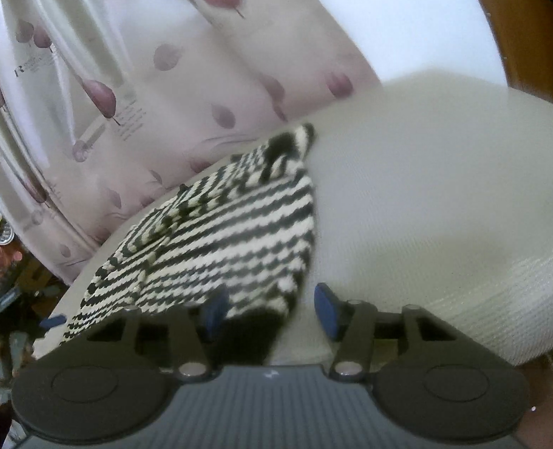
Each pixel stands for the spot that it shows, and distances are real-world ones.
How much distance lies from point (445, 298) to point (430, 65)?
2.062 feet

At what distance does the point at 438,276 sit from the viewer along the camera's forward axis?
130 mm

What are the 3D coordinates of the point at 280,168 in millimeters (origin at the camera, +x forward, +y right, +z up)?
(329, 5, 71)

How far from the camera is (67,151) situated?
690mm

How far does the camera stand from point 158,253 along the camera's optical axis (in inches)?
13.57

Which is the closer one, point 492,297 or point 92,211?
point 492,297

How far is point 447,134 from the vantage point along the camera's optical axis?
226 millimetres

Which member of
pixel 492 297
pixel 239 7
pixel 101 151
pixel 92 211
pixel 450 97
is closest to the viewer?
pixel 492 297

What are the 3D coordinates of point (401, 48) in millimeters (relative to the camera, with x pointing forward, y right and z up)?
(473, 298, 417)

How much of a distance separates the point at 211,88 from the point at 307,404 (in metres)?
0.686

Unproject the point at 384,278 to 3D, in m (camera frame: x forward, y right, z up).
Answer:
(0.152, 0.066, -0.033)

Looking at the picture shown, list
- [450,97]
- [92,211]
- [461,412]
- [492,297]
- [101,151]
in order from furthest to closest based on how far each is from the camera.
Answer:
1. [92,211]
2. [101,151]
3. [450,97]
4. [492,297]
5. [461,412]

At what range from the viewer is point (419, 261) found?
0.146 meters

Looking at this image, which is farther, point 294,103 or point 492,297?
point 294,103

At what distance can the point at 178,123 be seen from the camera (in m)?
0.647

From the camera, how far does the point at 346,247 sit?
0.192m

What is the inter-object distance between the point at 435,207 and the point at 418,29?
0.565 meters

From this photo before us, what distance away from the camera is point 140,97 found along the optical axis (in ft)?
1.913

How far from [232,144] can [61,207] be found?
72.3cm

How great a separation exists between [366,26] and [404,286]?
1.970 ft

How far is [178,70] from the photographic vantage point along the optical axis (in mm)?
563

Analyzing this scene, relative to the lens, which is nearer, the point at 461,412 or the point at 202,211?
the point at 461,412

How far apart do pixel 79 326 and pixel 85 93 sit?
26.30 inches
